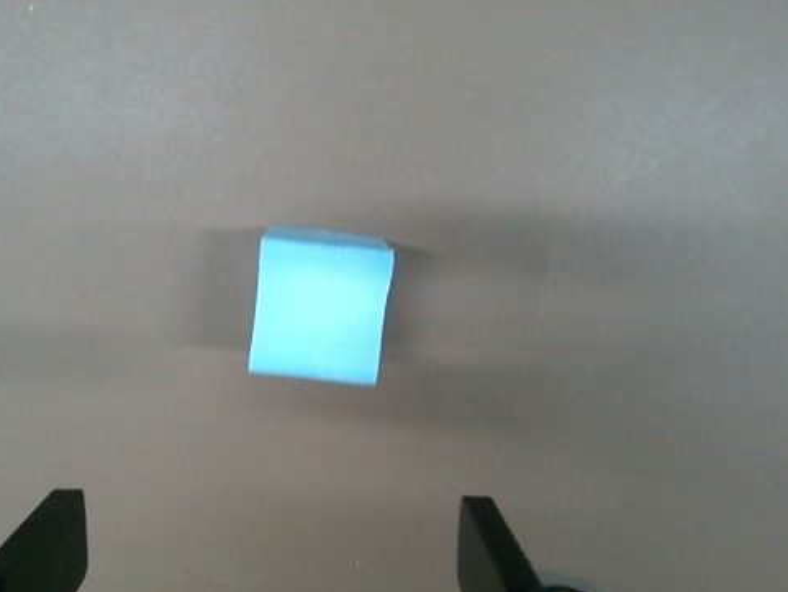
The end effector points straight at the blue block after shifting 1.5 centimetres to the right and 5.7 centimetres up.
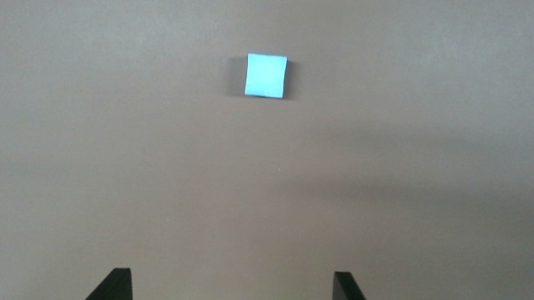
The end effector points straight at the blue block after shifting 2.8 centimetres to the right and 17.1 centimetres up.
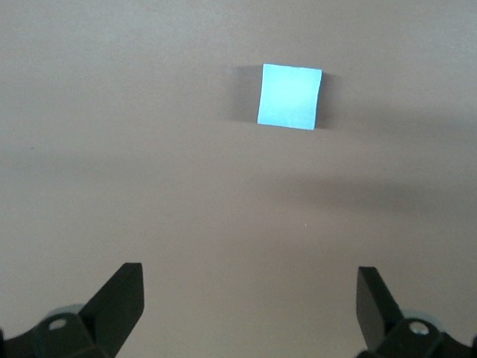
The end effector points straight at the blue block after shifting 2.7 centimetres to the right and 10.5 centimetres up.
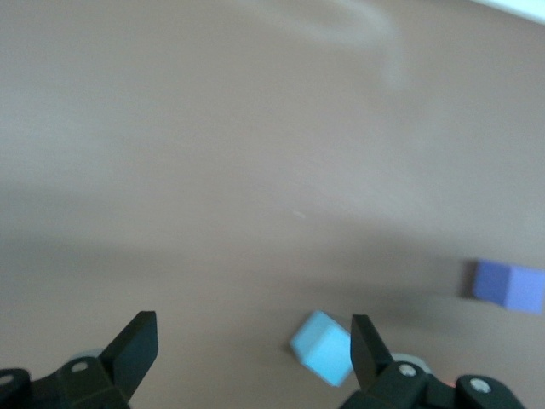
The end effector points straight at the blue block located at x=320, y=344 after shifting 6.8 centimetres to the right and 13.3 centimetres down.
